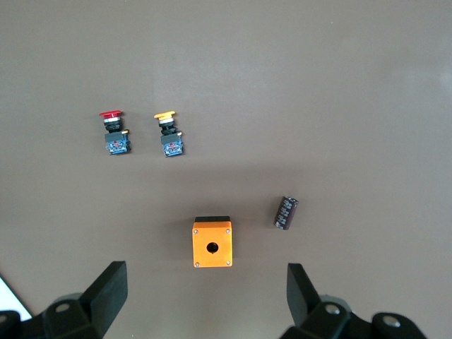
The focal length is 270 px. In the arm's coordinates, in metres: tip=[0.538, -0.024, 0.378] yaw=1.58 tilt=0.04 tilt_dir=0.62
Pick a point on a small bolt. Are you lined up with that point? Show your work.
Small bolt: at (390, 320)
Where the gripper would land: (215, 172)
Offset right in the picture ~ 0.066 m
Offset up in the picture ~ 0.015 m, ignoring height (the point only appears below the landing spot because of the viewpoint)
Picture right, in the arm's axes = (cos(yaw), sin(yaw)) = (cos(1.58), sin(1.58)) = (-0.009, 1.000)
Picture up, in the arm's axes = (-sin(yaw), cos(yaw)) = (-1.000, -0.009)
Move = offset right * picture right + offset up * picture up = 0.066 * (-0.009, 1.000) + 0.015 * (-1.000, -0.009) = (-0.016, 0.066) m
Target = tip + move = (0.538, -0.024) + (-0.016, 0.066) = (0.522, 0.042) m
Distance to move = sqrt((-0.016)**2 + 0.066**2) = 0.068 m
Lined up (within 0.02 m)? 0.068 >= 0.02, so no
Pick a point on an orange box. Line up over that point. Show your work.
Orange box: at (212, 231)
Where the gripper would land: (215, 172)
Offset right in the picture ~ -0.007 m
Offset up in the picture ~ -0.101 m
Picture right, in the arm's axes = (cos(yaw), sin(yaw)) = (cos(1.58), sin(1.58)) = (-0.009, 1.000)
Picture up, in the arm's axes = (-sin(yaw), cos(yaw)) = (-1.000, -0.009)
Move = offset right * picture right + offset up * picture up = -0.007 * (-0.009, 1.000) + (-0.101) * (-1.000, -0.009) = (0.101, -0.006) m
Target = tip + move = (0.538, -0.024) + (0.101, -0.006) = (0.639, -0.030) m
Distance to move = sqrt(0.101**2 + (-0.006)**2) = 0.101 m
Lined up before moving (within 0.02 m)? 0.101 >= 0.02, so no
